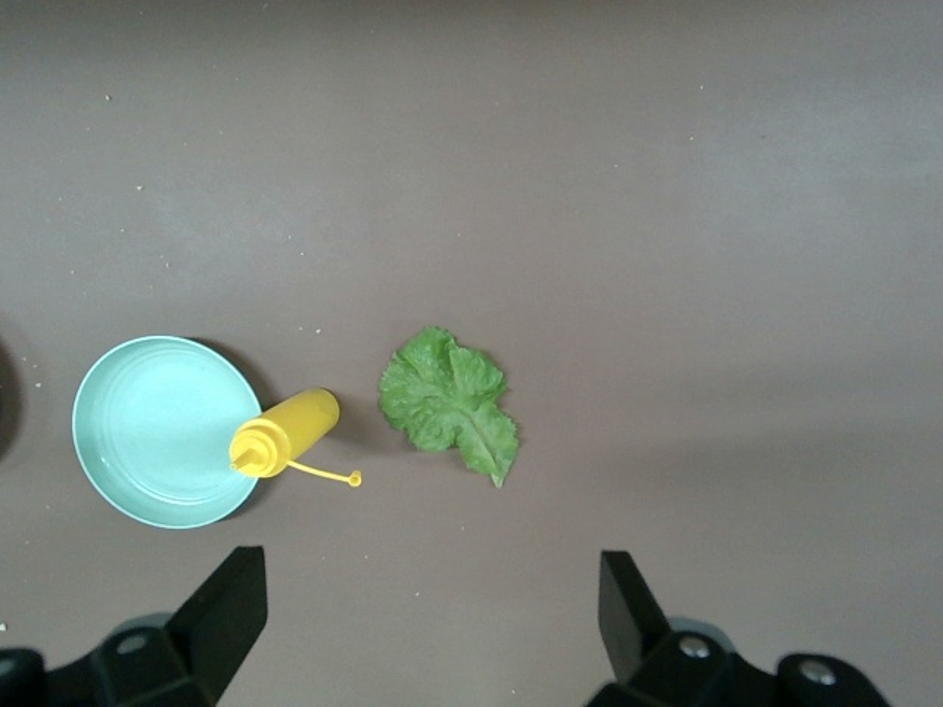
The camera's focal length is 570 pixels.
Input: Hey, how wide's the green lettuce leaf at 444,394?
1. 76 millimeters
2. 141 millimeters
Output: 2
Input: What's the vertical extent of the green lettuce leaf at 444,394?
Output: 26 millimeters
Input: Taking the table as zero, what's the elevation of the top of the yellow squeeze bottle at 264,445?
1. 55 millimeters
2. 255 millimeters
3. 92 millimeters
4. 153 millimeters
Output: 4
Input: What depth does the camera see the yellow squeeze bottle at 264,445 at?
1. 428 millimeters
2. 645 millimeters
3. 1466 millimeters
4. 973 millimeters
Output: 1
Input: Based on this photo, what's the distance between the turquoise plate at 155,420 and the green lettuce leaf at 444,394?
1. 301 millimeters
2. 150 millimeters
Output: 1
